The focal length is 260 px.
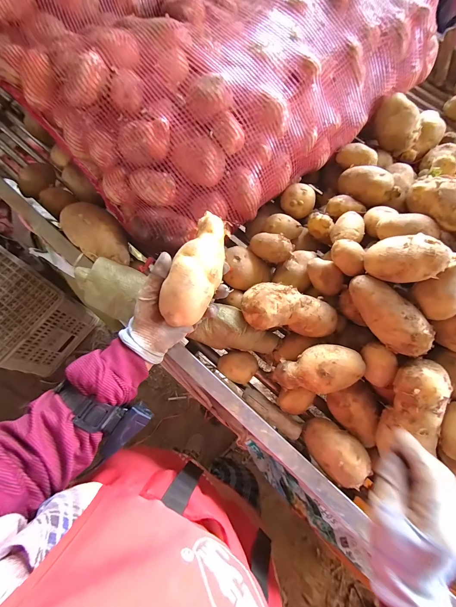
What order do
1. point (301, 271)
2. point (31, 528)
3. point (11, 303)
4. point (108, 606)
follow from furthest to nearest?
point (11, 303) → point (301, 271) → point (31, 528) → point (108, 606)

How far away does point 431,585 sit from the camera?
223 mm

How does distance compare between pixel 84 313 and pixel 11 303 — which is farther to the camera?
pixel 84 313

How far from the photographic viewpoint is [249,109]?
0.357 metres

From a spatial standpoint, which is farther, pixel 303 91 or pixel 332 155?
pixel 332 155

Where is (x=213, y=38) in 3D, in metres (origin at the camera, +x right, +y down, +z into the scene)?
(-0.021, -0.391, 0.379)

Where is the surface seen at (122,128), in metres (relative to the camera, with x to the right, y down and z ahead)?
(-0.144, -0.239, 0.350)

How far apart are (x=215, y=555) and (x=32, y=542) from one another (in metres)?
0.142

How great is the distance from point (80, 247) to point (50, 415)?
0.882 ft

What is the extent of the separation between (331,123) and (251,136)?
17.0 centimetres

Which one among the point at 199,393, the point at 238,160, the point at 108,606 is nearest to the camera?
the point at 108,606

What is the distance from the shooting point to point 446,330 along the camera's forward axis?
34.0cm

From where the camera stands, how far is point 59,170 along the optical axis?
1.622 ft

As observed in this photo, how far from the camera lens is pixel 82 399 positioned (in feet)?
1.003

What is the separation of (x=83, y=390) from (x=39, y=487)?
10.0 cm

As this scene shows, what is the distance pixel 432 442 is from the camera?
0.326 meters

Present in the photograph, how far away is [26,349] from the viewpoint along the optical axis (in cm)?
102.3

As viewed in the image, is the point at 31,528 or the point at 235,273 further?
the point at 235,273

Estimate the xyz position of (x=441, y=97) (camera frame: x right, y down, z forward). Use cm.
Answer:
(54.7, -52.7, 65.7)

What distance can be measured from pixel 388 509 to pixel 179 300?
301 millimetres

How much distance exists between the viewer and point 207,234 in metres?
0.333

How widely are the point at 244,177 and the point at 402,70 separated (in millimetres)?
395

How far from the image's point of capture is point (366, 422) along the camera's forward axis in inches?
14.52
